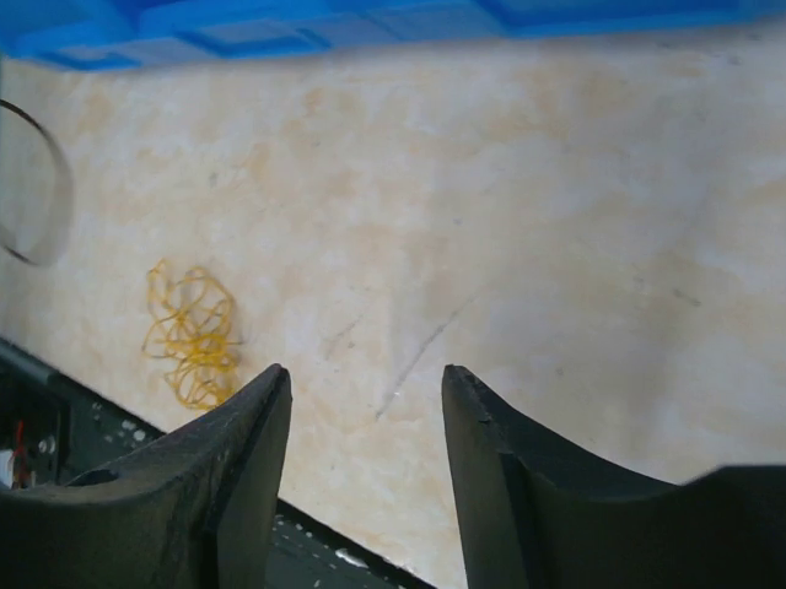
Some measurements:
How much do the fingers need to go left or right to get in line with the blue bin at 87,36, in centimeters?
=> 15.6 centimeters to the left
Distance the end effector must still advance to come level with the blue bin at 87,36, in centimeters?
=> 21.4 centimeters
